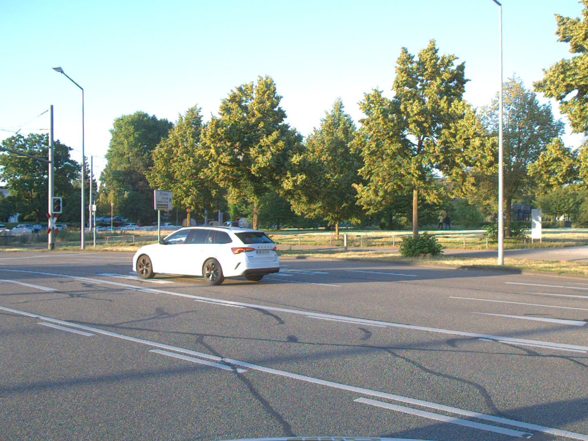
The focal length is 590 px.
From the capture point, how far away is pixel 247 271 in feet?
47.8

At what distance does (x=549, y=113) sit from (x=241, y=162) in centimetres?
1675

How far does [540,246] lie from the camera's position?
32.1m

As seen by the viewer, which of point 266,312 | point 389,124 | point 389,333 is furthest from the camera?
point 389,124

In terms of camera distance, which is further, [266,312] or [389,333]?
[266,312]

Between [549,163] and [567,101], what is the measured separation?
7.55 feet

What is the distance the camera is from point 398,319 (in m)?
9.82

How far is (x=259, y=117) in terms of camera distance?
3248 cm

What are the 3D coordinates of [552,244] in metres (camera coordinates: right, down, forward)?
(14.31, 1.26, 32.68)

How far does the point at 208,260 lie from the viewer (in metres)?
15.4

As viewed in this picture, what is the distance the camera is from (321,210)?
129 feet

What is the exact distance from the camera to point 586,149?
20320 millimetres

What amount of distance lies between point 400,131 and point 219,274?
13.6 metres

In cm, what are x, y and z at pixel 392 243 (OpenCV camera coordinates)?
(623, 142, 3755)

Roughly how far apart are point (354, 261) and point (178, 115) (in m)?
24.2

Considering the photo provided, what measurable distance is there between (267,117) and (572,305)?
2322 centimetres

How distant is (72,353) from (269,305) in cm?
487

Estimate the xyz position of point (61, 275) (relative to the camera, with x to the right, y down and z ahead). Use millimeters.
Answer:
(-7010, 1568, 17969)

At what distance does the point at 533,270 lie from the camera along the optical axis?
791 inches

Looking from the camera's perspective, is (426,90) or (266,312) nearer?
(266,312)

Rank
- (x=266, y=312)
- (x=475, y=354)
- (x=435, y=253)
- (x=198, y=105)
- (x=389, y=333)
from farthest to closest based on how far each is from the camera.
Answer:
(x=198, y=105) > (x=435, y=253) > (x=266, y=312) > (x=389, y=333) > (x=475, y=354)

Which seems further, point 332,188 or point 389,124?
point 332,188

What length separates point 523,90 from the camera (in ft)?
106
